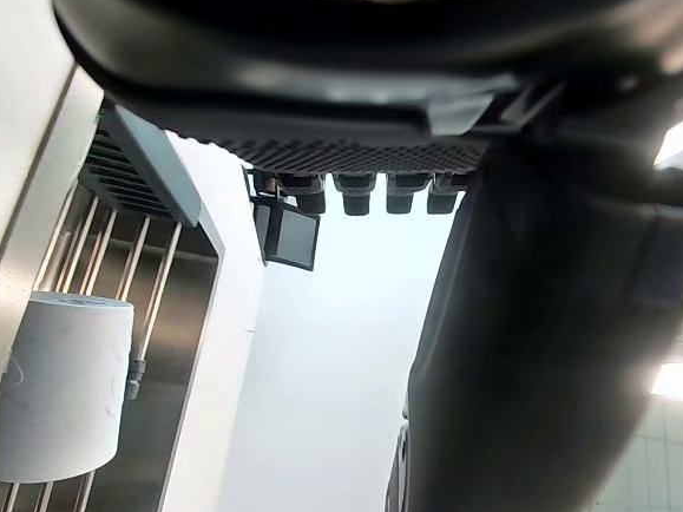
please estimate depth for the surface at (x=14, y=133)
Answer in inches.
about 7 inches
Distance from camera to the surface at (x=638, y=48): does it exceed 1 inch?
yes
How far is it from the surface at (x=638, y=48) over to the surface at (x=14, y=133) in inches?
about 9 inches
Say the depth of the surface at (x=31, y=28). Answer in inches.
about 7 inches
Depth to the surface at (x=524, y=411), please. Answer in inches.
about 2 inches
Along the viewing direction, how far away is the surface at (x=576, y=510) in inches?
about 2 inches
How far into the scene is the surface at (x=569, y=342), counting from the camera in inches?
about 2 inches
Could you check if the surface at (x=551, y=119) is closer to the camera than 1 inch?
no
